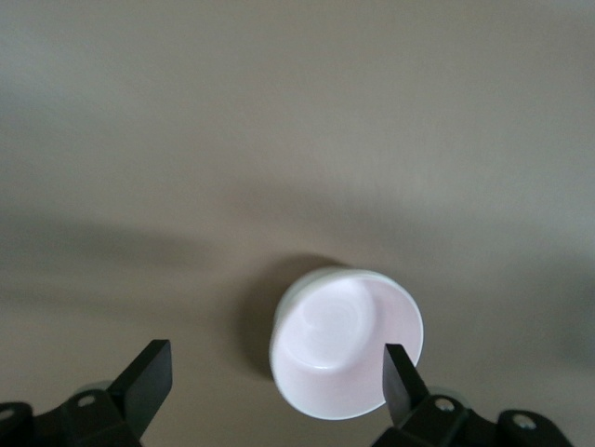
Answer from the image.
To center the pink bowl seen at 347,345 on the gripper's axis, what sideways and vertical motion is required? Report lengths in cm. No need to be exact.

Go 5 cm right and 4 cm down.

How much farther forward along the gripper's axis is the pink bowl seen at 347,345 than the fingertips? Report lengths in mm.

Approximately 123 mm.

